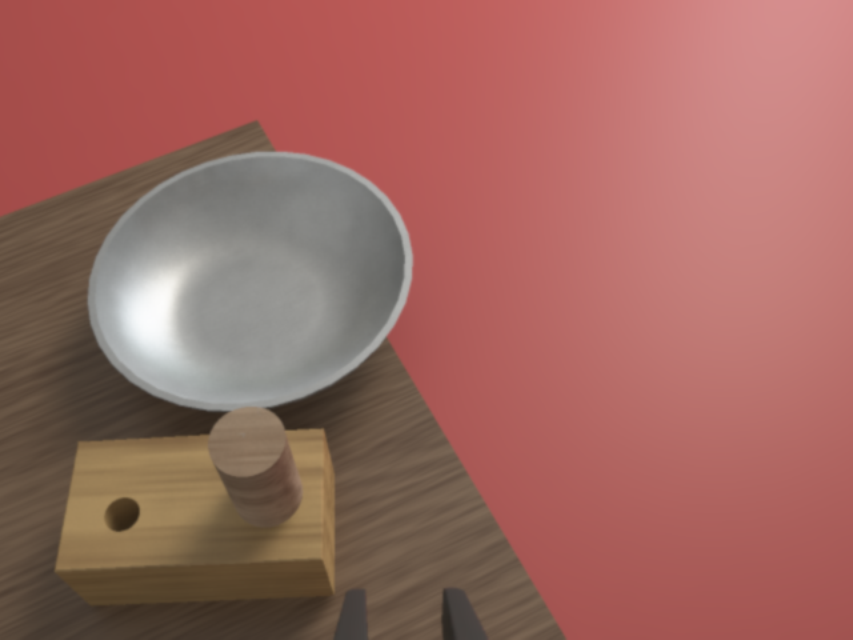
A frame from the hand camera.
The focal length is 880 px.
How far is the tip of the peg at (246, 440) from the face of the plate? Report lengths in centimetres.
4
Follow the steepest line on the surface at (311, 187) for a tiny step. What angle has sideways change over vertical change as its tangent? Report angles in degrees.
36
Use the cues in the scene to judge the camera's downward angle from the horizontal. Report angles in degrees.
55
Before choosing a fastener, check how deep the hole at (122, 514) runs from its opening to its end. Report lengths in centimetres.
2
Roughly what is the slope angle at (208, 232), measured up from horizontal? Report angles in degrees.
35
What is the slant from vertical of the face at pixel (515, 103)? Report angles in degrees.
90
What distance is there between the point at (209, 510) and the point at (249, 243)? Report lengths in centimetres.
15
